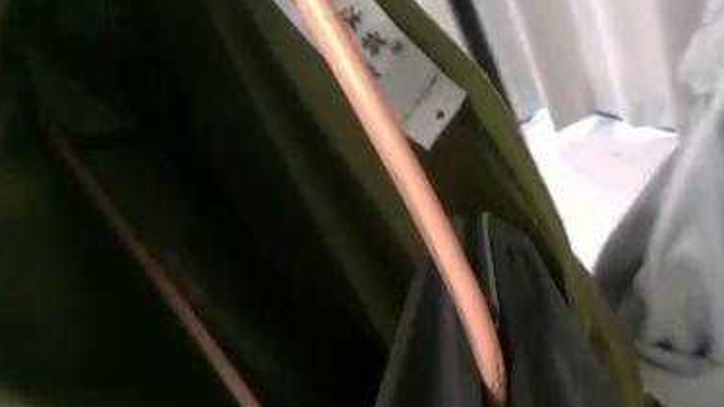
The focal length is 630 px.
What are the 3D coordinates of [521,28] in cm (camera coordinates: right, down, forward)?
(38.9, -42.6, 151.9)

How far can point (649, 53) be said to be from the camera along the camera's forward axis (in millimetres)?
1350

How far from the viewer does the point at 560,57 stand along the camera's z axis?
1.56m

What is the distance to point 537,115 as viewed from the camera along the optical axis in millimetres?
1777

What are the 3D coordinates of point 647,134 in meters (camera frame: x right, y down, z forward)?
(0.739, -0.180, 1.568)

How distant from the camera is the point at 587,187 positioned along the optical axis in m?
1.54

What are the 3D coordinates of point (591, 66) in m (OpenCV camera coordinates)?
(0.585, -0.349, 1.570)

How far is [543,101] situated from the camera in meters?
1.73

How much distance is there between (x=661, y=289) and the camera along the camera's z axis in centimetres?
24.4

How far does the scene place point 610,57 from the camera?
1.47 meters

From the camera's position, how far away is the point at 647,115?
151.1cm

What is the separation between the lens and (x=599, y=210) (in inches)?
56.84
